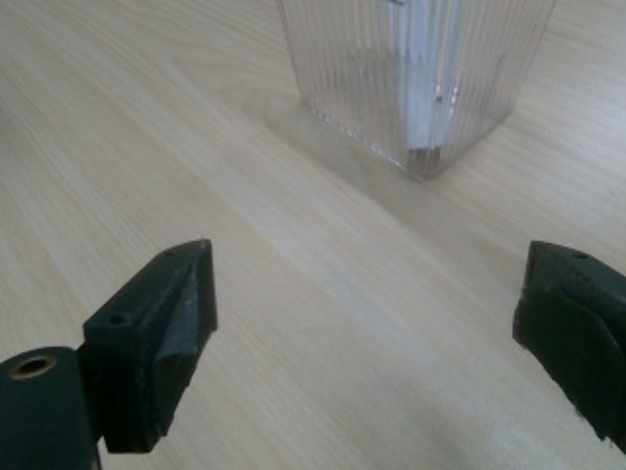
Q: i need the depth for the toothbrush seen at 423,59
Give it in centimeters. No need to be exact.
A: about 16 cm
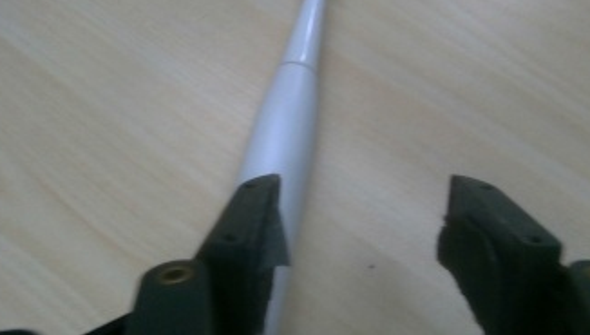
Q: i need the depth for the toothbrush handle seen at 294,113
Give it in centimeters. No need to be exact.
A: about 16 cm
